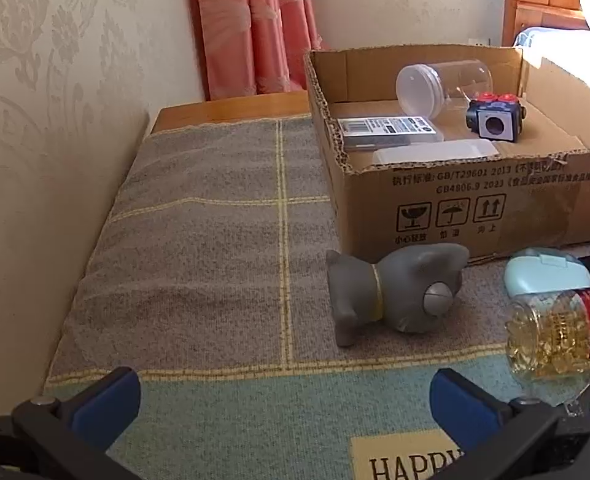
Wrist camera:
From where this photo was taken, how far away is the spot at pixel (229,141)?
41.8 centimeters
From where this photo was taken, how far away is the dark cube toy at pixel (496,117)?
35.9 centimeters
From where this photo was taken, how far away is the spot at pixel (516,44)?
122.5 centimeters
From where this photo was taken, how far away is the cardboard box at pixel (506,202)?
25.2 centimeters
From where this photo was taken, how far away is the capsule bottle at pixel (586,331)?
18.4 centimeters
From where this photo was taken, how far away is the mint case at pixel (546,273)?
24.2 centimeters
